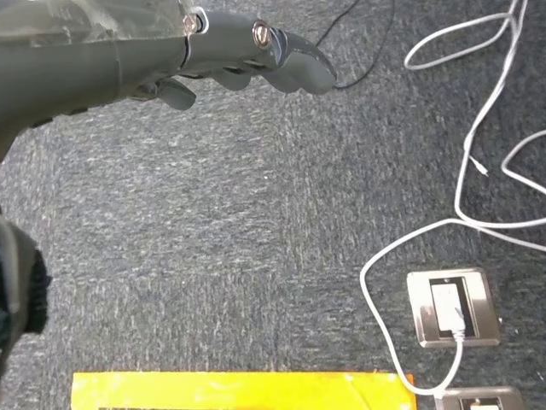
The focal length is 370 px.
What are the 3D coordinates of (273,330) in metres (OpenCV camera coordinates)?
(-0.001, 0.233, 0.690)

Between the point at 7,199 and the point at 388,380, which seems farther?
the point at 7,199

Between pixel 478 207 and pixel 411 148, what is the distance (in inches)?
6.18

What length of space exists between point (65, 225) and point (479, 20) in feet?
3.28

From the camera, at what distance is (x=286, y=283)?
707mm

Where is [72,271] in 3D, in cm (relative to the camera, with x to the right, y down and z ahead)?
(-45.3, 15.0, 79.7)

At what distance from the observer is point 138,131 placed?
0.86 metres

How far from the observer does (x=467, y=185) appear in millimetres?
695

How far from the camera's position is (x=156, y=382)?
704 millimetres

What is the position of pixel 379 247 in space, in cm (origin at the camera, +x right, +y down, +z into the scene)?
(19.3, 7.7, 69.3)

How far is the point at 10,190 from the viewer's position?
0.89 meters

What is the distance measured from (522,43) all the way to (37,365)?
1.20m

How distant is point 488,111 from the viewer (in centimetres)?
72.6

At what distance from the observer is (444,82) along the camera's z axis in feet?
2.47

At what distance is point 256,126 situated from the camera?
80.4 centimetres

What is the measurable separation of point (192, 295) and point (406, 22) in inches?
28.56

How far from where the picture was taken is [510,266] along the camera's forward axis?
0.65m

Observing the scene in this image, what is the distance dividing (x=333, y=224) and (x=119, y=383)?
0.53 m

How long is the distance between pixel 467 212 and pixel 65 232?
848 millimetres
